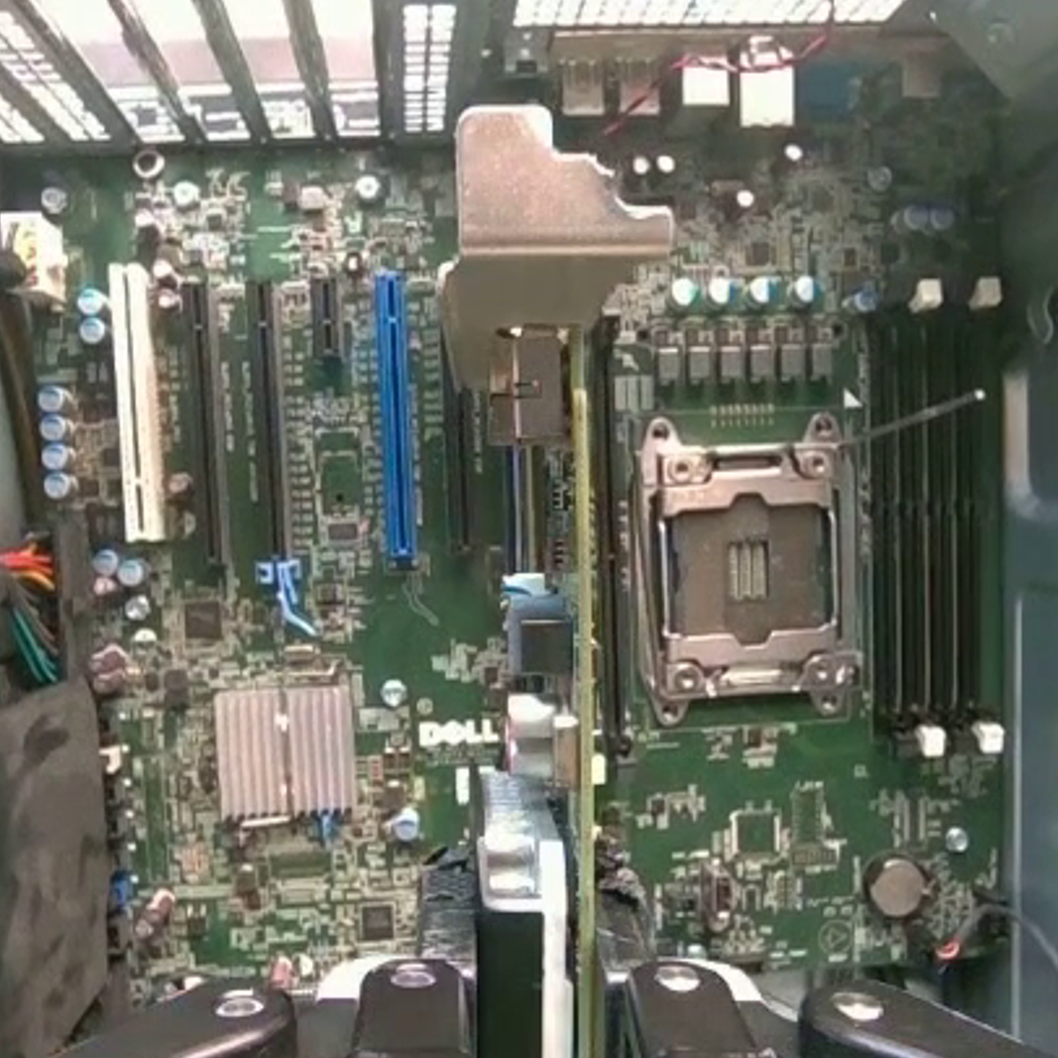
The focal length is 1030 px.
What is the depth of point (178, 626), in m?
0.346
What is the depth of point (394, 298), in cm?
33.6
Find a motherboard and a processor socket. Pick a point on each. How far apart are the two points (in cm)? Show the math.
Motherboard: at (314, 527), depth ≈ 34.6 cm
Processor socket: at (743, 548), depth ≈ 35.3 cm
Gap across the image ≈ 14.7 cm
Depth gap = 35.3 - 34.6 = 0.7 cm
Distance = sqrt(gap across the image^2 + depth gap^2) = sqrt(14.7^2 + 0.7^2) = 14.7 cm
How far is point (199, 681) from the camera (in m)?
0.347
